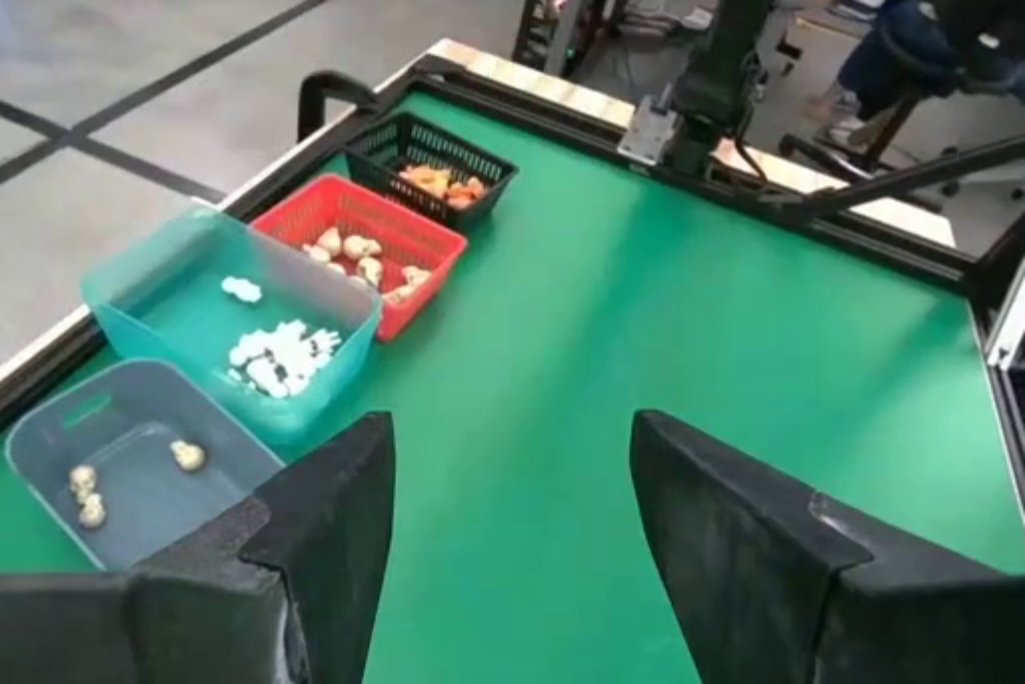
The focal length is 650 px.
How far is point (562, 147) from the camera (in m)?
0.824
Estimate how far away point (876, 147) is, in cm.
241.4
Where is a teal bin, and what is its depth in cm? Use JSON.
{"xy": [164, 313], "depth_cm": 51.0}
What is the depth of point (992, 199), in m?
2.597
